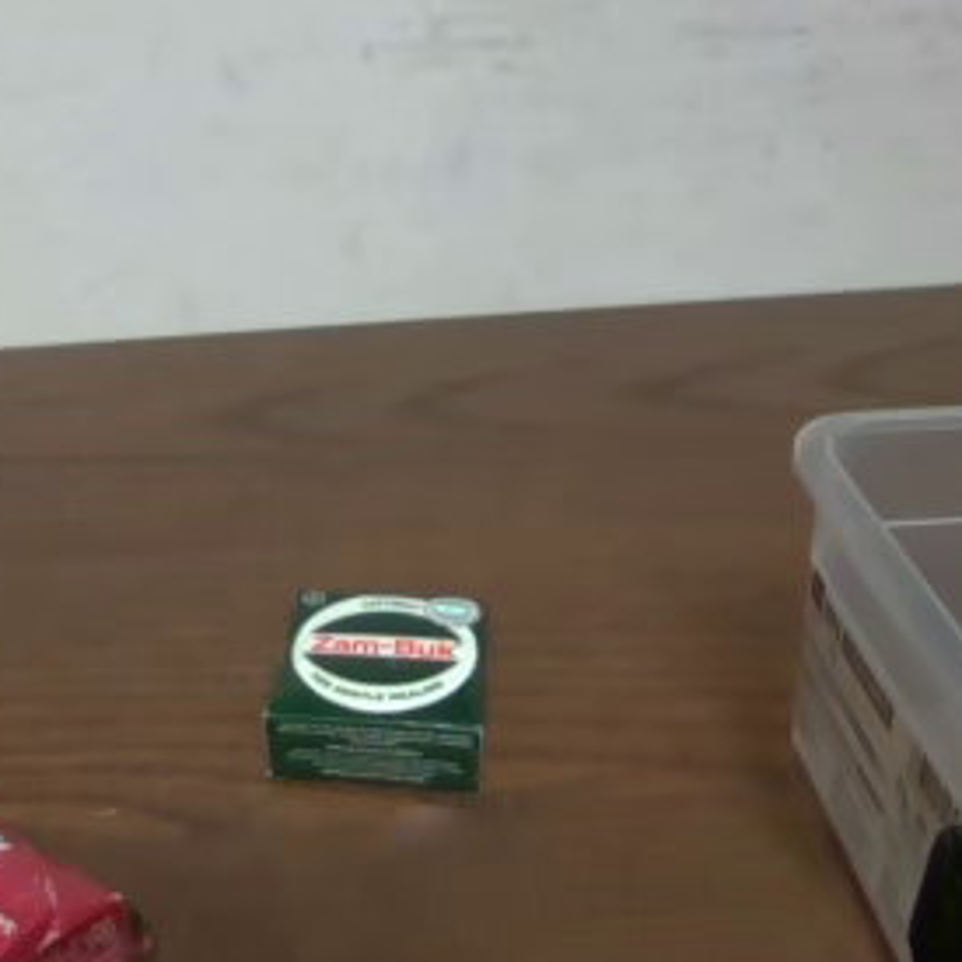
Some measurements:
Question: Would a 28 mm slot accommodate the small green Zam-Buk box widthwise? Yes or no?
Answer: No

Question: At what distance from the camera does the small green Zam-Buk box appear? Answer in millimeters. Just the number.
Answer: 321

